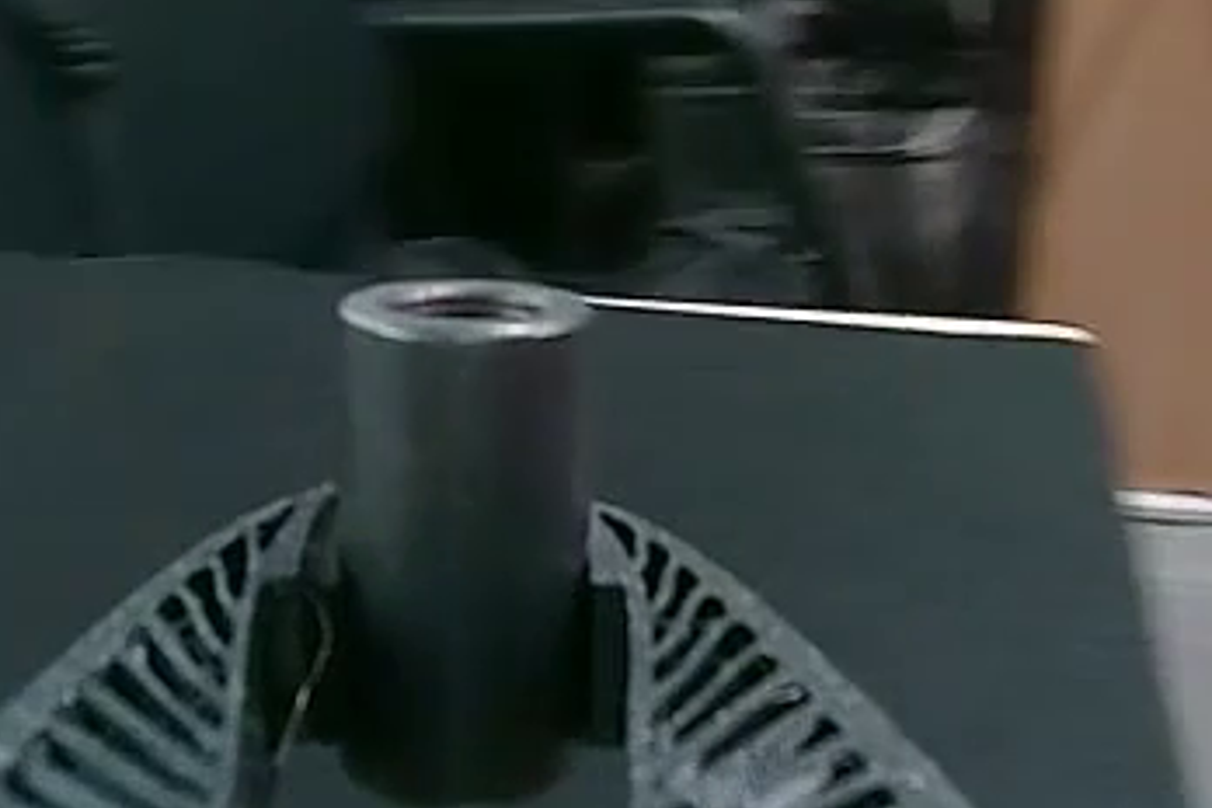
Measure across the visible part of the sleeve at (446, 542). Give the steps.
Real size ≈ 2.0 cm
Opposite edges: (334, 542), (588, 544)
Size in pixels = √((588 - 334)² + (544 - 542)²) = 254 px
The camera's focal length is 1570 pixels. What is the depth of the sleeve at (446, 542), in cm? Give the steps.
Depth = focal length × real size / size in pixels = 1570 × 2.0 / 254 = 12.4 cm
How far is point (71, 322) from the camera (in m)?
0.53
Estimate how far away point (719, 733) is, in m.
0.10
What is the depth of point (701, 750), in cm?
10.0
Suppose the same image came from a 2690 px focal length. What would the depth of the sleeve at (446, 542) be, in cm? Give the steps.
Depth = focal length × real size / size in pixels = 2690 × 2.0 / 254 = 21.2 cm
